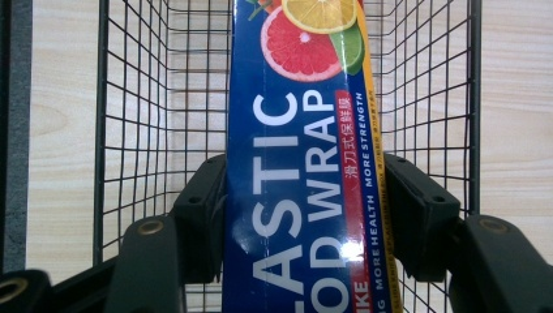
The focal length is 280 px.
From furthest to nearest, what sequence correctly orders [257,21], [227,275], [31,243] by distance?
[31,243], [257,21], [227,275]

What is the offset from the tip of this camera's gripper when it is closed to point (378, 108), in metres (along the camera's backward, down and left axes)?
(-0.078, -0.040, -0.059)

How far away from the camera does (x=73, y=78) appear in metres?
0.180

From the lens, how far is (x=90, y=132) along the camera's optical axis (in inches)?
7.16

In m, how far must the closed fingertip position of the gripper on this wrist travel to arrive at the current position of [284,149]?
0.040

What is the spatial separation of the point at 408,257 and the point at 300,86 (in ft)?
0.178

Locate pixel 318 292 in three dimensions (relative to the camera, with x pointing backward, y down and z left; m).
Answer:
(-0.066, 0.032, -0.010)

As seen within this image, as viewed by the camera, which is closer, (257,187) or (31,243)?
(257,187)

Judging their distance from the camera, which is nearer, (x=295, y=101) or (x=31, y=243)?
(x=295, y=101)

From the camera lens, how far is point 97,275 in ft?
0.203

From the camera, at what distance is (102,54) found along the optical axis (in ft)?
0.361

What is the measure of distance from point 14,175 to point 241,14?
33.85 inches

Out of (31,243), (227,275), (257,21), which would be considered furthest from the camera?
(31,243)

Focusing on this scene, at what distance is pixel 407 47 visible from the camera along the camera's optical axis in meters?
0.191

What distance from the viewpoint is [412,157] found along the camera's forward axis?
194 mm

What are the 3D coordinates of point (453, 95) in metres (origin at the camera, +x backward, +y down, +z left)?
(-0.194, -0.042, -0.122)

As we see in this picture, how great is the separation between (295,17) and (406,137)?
0.446 ft

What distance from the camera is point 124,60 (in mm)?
127

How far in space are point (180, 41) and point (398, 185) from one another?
0.543ft

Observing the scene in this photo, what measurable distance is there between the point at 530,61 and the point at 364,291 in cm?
22.7

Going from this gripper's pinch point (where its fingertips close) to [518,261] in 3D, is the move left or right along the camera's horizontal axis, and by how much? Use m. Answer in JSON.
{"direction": "right", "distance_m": 0.036}

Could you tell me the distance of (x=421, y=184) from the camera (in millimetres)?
73

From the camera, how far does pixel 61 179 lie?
0.181 meters

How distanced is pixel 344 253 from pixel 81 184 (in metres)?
0.183

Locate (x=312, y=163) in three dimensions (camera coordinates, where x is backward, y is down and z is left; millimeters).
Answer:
(-74, 2, -9)

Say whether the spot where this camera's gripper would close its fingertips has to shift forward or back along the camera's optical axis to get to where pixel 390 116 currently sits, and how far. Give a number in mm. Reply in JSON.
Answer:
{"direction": "forward", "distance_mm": 78}
